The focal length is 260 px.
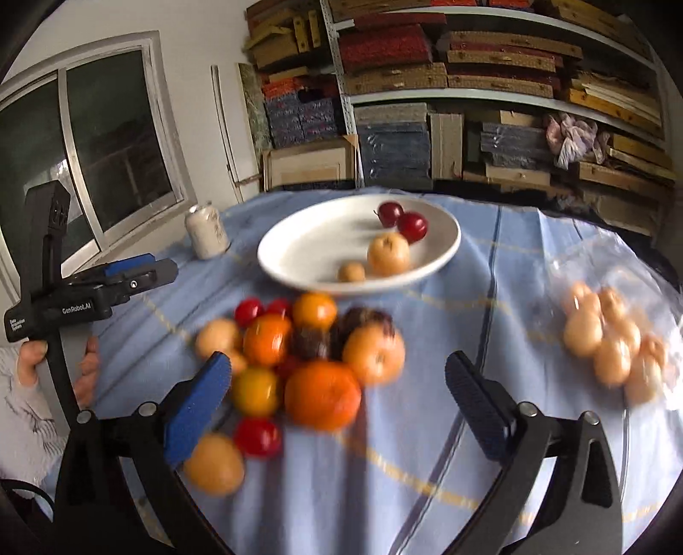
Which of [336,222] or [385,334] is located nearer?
[385,334]

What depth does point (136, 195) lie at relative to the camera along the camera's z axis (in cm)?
104.9

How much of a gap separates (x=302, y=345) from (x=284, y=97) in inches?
68.05

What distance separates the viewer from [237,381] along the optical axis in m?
0.166

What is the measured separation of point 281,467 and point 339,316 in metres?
0.145

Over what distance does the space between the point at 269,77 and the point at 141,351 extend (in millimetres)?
1818

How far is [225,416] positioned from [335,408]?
0.321 feet

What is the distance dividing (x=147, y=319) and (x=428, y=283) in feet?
1.208

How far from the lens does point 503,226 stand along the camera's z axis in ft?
1.130

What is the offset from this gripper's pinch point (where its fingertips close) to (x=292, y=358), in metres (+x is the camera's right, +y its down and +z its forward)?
(-0.034, 0.021, 0.055)

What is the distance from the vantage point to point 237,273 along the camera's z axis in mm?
351

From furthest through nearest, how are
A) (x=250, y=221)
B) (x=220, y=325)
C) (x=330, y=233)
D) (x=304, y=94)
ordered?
1. (x=304, y=94)
2. (x=250, y=221)
3. (x=330, y=233)
4. (x=220, y=325)

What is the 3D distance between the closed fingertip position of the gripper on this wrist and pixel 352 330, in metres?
0.078

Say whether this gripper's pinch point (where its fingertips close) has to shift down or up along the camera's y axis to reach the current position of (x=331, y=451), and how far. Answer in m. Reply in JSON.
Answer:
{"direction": "down", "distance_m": 0.073}

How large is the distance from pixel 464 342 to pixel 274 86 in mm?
1824

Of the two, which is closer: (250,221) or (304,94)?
(250,221)

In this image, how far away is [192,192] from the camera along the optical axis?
1.273 meters

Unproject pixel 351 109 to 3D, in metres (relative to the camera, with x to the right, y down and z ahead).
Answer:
(0.077, -0.920, 1.200)

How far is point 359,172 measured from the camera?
1.366 meters

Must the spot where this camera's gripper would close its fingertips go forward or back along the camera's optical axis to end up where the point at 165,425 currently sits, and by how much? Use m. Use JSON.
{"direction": "back", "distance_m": 0.072}

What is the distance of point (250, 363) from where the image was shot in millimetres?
195

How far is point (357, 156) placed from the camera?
1288 millimetres

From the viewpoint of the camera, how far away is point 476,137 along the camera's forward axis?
3.458 feet

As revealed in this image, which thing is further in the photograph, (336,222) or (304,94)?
(304,94)

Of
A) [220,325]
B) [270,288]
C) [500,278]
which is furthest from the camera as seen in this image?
[270,288]

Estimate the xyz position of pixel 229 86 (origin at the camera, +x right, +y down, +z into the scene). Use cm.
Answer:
(-66.7, -119.1, 118.0)

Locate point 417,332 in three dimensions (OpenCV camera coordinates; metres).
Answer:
(0.068, 0.045, 0.214)
